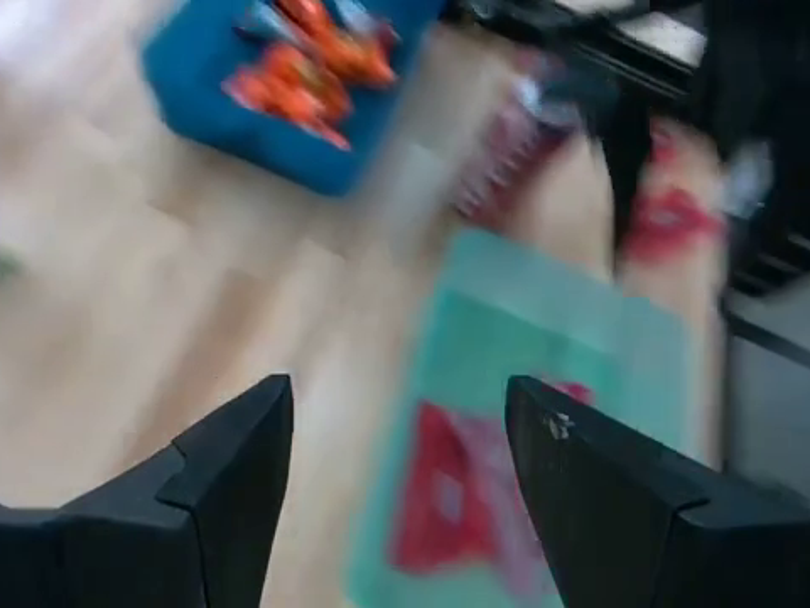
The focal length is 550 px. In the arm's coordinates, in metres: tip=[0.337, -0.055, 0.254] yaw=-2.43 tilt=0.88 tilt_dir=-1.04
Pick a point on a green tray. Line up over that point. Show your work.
Green tray: at (527, 318)
Going straight down, the gripper lands at: (286, 548)
Gap right in the image ≈ 0.183 m
Gap up in the image ≈ 0.175 m
Image right, in the arm's axes = (cos(yaw), sin(yaw)) = (cos(-2.43), sin(-2.43)) = (-0.757, -0.653)
Image up, in the arm's axes = (-sin(yaw), cos(yaw)) = (0.653, -0.757)
Move = gap right × image right + gap up × image up = 0.183 × (-0.757, -0.653) + 0.175 × (0.653, -0.757) = (-0.024, -0.252) m
Goal = tip + move = (0.337, -0.055) + (-0.024, -0.252) = (0.313, -0.307) m
Distance to move = √((-0.024)² + (-0.252)²) = 0.253 m
Lined up before the move (within 0.02 m)? 0.253 ≥ 0.02, so no
